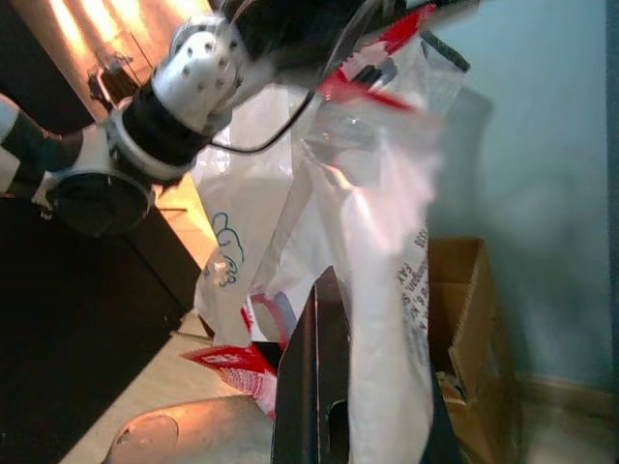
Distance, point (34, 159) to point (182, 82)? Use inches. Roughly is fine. 4 inches
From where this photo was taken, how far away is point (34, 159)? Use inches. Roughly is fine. 10 inches
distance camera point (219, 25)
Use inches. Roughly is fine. 9 inches
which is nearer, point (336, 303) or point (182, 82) point (336, 303)
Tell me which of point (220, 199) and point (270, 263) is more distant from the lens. point (220, 199)
